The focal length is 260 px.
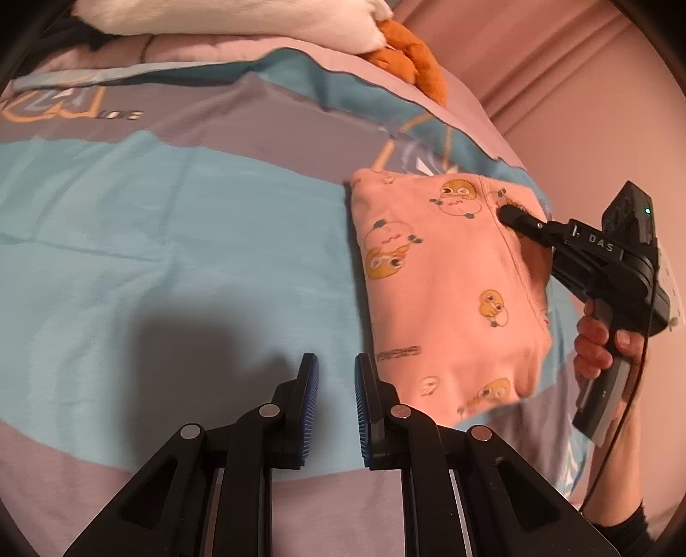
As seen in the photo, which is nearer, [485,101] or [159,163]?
[159,163]

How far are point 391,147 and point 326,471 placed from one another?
1.239ft

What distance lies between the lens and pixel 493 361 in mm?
148

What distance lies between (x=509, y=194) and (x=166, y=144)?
0.974ft

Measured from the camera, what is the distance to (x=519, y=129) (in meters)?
0.968

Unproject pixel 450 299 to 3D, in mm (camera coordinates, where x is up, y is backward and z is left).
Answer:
(-4, -158, -68)

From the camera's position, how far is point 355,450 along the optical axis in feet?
0.483

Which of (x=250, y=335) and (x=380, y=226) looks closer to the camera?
(x=250, y=335)

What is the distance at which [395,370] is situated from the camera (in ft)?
0.492

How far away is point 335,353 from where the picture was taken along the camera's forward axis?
0.565 ft

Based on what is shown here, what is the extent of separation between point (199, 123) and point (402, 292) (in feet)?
0.784

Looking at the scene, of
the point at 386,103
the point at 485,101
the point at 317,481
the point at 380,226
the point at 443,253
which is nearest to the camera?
the point at 317,481

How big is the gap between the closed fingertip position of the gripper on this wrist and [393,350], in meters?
0.040

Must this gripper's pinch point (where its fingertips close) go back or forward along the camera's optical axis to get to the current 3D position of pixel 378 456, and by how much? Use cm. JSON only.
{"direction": "back", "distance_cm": 7.6}

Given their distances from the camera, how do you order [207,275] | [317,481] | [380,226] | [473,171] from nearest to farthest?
[317,481]
[207,275]
[380,226]
[473,171]

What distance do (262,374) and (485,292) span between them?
15.2cm

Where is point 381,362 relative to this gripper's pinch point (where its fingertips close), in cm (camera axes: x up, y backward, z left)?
(-0.8, -3.0, -2.5)

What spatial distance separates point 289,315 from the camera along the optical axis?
0.549 ft

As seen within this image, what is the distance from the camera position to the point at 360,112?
306mm

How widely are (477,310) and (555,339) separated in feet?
1.243

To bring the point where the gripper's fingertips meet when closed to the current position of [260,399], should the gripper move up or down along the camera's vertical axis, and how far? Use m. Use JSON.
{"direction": "down", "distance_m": 0.025}

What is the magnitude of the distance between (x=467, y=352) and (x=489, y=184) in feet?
0.480

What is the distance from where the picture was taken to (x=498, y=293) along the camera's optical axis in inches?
6.36

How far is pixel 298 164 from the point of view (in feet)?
0.754

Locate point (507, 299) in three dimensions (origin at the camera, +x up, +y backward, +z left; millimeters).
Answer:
(-4, -162, -118)

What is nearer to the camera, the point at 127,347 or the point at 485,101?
the point at 127,347

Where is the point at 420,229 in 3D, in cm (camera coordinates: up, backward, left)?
(4.7, -18.3, -5.7)
